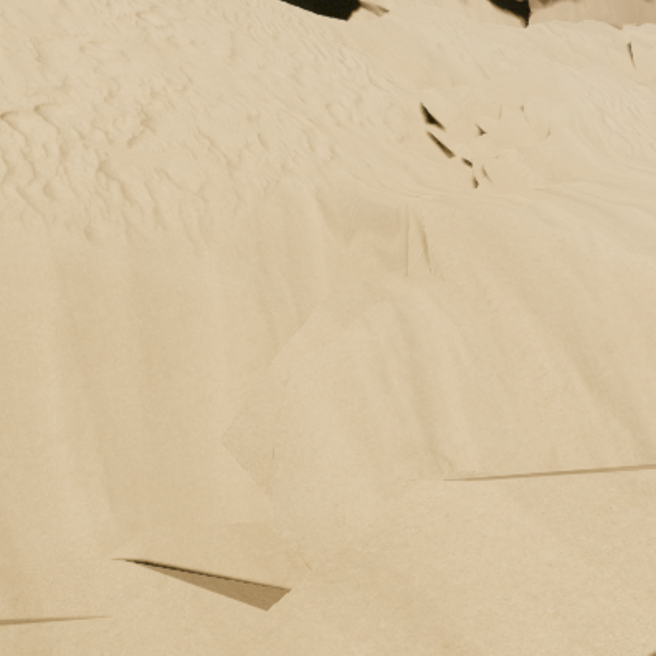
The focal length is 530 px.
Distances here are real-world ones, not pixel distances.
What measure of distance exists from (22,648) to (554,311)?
461 cm

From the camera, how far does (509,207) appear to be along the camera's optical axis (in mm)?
5396

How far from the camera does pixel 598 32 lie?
56.2 feet

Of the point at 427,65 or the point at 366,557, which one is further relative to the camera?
the point at 427,65

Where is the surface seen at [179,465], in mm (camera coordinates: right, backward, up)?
(-1609, -5989, -1510)

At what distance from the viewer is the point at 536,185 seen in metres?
8.27

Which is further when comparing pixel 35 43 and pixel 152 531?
pixel 35 43

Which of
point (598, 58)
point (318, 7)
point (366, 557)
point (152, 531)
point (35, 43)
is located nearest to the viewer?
point (366, 557)

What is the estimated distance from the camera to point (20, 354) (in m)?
5.52

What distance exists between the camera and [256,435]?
3.98 m

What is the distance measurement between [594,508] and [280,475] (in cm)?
209

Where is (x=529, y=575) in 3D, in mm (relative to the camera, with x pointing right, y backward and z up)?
(991, -2518, -1209)

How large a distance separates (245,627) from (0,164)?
540 cm

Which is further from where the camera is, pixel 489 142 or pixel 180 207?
pixel 489 142

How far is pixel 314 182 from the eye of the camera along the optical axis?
23.8 ft

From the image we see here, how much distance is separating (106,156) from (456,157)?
6.71m

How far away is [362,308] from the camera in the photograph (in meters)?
4.79

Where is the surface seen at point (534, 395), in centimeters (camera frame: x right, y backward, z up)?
(187, -462, -61)

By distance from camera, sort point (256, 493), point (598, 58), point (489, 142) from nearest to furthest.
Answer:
point (256, 493), point (489, 142), point (598, 58)

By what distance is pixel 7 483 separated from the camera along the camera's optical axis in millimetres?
5509

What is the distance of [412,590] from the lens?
2.70 m

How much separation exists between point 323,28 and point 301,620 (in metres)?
13.8

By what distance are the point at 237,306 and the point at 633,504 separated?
468 centimetres
